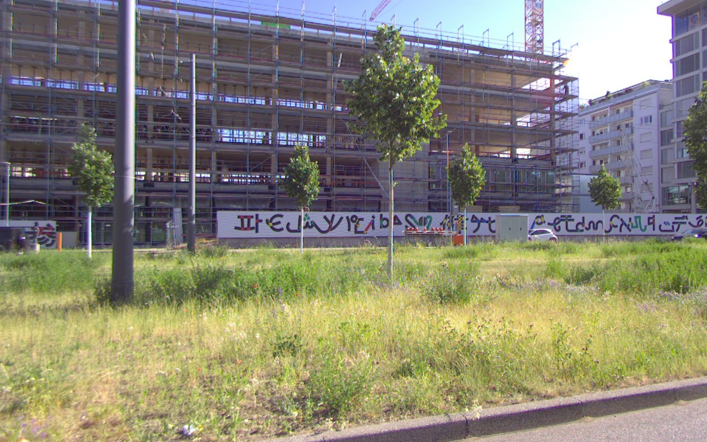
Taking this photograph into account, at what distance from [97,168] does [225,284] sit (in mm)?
17241

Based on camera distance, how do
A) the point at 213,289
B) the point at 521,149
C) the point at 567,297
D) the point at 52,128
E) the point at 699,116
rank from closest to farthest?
the point at 567,297
the point at 213,289
the point at 699,116
the point at 52,128
the point at 521,149

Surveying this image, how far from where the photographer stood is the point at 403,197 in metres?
46.2

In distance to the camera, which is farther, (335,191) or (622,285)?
(335,191)

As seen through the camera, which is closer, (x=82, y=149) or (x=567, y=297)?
(x=567, y=297)

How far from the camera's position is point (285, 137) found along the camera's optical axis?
1757 inches

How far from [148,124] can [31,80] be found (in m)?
12.3

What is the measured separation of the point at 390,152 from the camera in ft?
34.0

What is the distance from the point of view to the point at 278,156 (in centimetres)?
4825

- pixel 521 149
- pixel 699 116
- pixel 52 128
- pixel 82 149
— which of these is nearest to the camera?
pixel 699 116

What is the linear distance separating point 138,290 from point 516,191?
48.4 m

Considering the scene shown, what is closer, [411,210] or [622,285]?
[622,285]

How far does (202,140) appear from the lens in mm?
42394

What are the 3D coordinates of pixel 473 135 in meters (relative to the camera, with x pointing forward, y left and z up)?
(55.35, -14.85, 10.12)

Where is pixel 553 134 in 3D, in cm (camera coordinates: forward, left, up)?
(5281, -2371, 983)

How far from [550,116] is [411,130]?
49659 millimetres

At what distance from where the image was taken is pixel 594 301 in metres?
6.79

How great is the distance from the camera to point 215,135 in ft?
144

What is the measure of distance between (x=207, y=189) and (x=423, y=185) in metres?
21.6

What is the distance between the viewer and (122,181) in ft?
28.0

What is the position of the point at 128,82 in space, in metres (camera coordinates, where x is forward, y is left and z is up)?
(8.55, 4.09, 2.43)

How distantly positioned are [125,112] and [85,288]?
10.4ft

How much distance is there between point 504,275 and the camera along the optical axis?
12.1 metres
